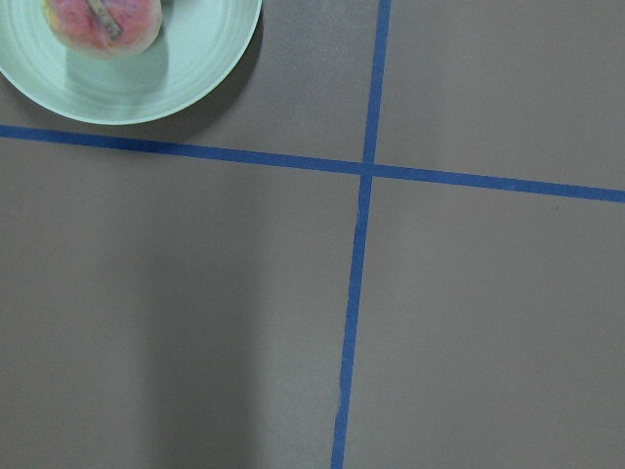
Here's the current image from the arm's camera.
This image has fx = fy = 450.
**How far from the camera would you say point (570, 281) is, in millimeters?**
382 mm

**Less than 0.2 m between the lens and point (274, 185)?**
No

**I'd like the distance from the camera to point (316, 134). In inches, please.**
14.9 in

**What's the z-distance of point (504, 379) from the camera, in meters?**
0.380 m

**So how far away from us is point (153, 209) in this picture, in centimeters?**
37.3 cm

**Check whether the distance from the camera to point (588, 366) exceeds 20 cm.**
Yes

